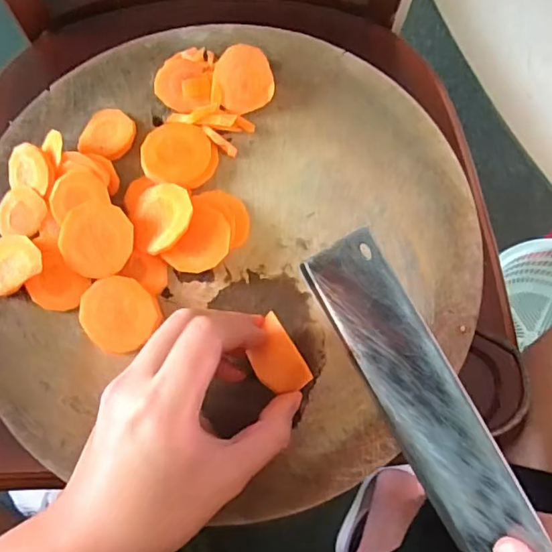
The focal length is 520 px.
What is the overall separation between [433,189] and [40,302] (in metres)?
0.273

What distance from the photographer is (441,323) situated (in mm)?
341

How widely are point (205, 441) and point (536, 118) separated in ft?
3.427

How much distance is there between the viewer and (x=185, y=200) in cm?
33.5

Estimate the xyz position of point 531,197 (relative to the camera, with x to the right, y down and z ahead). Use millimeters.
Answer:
(440, -135, 903)

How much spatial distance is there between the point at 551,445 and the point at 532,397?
0.035m

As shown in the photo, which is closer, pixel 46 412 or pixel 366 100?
pixel 46 412

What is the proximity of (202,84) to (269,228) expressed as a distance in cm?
11.6

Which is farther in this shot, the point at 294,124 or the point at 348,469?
the point at 294,124

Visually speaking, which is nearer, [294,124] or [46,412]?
[46,412]

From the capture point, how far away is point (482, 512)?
0.253m

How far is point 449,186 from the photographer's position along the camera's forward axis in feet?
1.203

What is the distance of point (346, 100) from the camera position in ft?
1.258

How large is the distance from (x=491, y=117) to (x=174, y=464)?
0.903 m

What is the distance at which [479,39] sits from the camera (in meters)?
1.102

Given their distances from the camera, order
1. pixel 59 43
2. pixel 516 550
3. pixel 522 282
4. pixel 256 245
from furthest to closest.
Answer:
1. pixel 522 282
2. pixel 59 43
3. pixel 256 245
4. pixel 516 550

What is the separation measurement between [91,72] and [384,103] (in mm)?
218

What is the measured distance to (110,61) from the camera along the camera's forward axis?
393 millimetres

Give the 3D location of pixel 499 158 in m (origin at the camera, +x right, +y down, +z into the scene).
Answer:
(0.395, -0.208, 0.929)

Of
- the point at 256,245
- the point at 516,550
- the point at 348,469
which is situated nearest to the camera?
the point at 516,550

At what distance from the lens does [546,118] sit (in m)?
1.045

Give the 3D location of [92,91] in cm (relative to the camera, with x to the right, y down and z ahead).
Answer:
(-13.5, -13.6, 38.7)

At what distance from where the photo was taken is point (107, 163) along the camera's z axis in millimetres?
350
